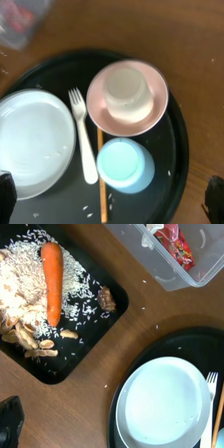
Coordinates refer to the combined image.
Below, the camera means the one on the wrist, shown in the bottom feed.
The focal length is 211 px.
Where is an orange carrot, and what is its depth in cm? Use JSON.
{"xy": [51, 280], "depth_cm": 31.7}
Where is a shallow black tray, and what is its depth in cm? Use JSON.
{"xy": [112, 299], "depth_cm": 34.9}
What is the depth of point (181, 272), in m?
0.302
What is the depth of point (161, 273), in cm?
36.8
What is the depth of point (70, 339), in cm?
34.6
